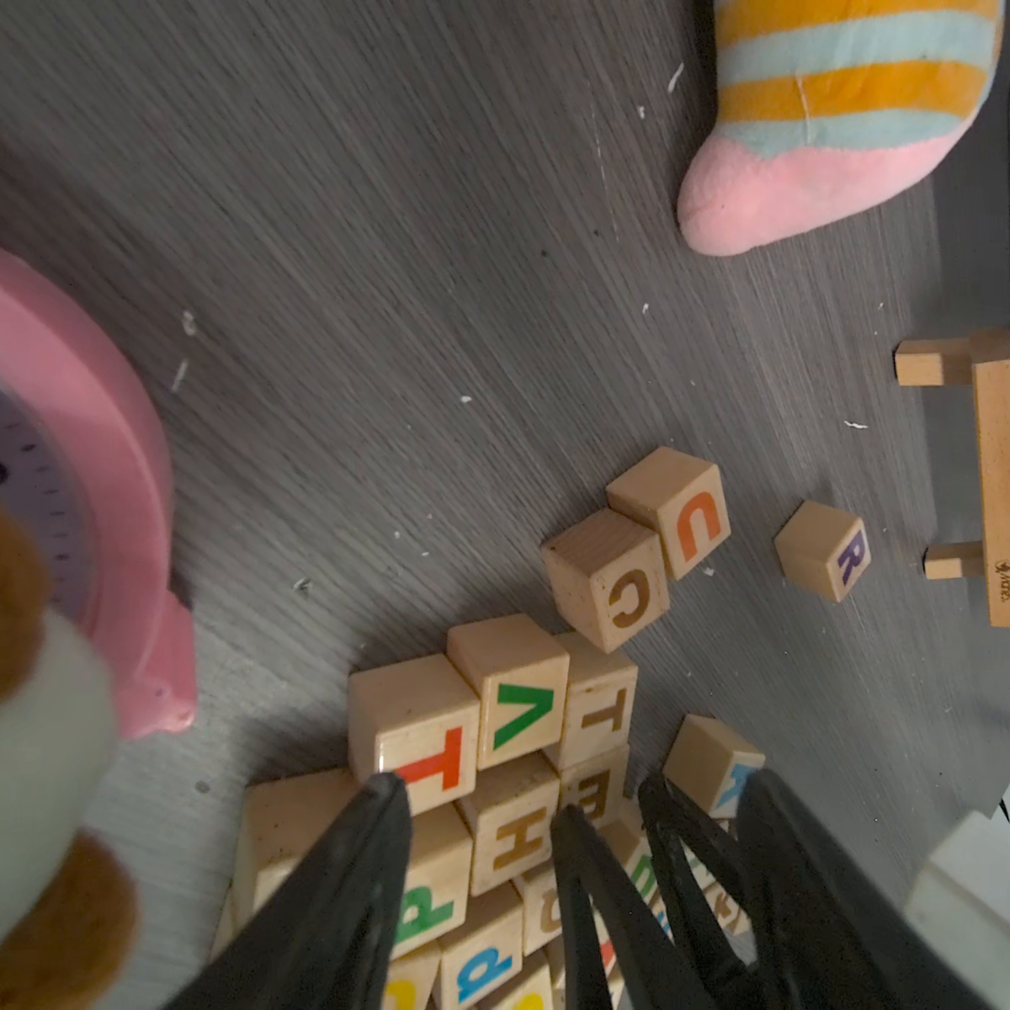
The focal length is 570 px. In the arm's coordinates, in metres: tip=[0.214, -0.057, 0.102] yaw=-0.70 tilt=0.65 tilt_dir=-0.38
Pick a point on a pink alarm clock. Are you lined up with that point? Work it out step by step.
Pink alarm clock: at (69, 433)
Going straight down, the gripper lands at: (381, 600)
Offset right in the picture ≈ -0.057 m
Offset up in the picture ≈ 0.058 m
Picture right, in the arm's axes = (cos(yaw), sin(yaw)) = (cos(-0.70), sin(-0.70)) = (0.765, -0.644)
Picture up, in the arm's axes = (-sin(yaw), cos(yaw)) = (0.644, 0.765)
Move = offset right × picture right + offset up × picture up = -0.057 × (0.765, -0.644) + 0.058 × (0.644, 0.765) = (-0.006, 0.081) m
Target = tip + move = (0.214, -0.057) + (-0.006, 0.081) = (0.208, 0.024) m
Distance to move = √((-0.006)² + 0.081²) = 0.081 m
Lined up (within 0.02 m)? 0.081 ≥ 0.02, so no
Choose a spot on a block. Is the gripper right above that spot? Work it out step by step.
Block: at (669, 492)
Going straight down, the gripper lands at: (381, 600)
Offset right in the picture ≈ 0.088 m
Offset up in the picture ≈ 0.022 m
Picture right, in the arm's axes = (cos(yaw), sin(yaw)) = (cos(-0.70), sin(-0.70)) = (0.765, -0.644)
Picture up, in the arm's axes = (-sin(yaw), cos(yaw)) = (0.644, 0.765)
Move = offset right × picture right + offset up × picture up = 0.088 × (0.765, -0.644) + 0.022 × (0.644, 0.765) = (0.081, -0.040) m
Target = tip + move = (0.214, -0.057) + (0.081, -0.040) = (0.295, -0.097) m
Distance to move = √(0.081² + (-0.040)²) = 0.090 m
Lined up (within 0.02 m)? 0.090 ≥ 0.02, so no
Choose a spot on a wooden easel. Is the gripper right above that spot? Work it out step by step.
Wooden easel: at (978, 359)
Going straight down, the gripper lands at: (381, 600)
Offset right in the picture ≈ 0.262 m
Offset up in the picture ≈ 0.056 m
Picture right, in the arm's axes = (cos(yaw), sin(yaw)) = (cos(-0.70), sin(-0.70)) = (0.765, -0.644)
Picture up, in the arm's axes = (-sin(yaw), cos(yaw)) = (0.644, 0.765)
Move = offset right × picture right + offset up × picture up = 0.262 × (0.765, -0.644) + 0.056 × (0.644, 0.765) = (0.236, -0.126) m
Target = tip + move = (0.214, -0.057) + (0.236, -0.126) = (0.450, -0.183) m
Distance to move = √(0.236² + (-0.126)²) = 0.268 m
Lined up (within 0.02 m)? 0.268 ≥ 0.02, so no
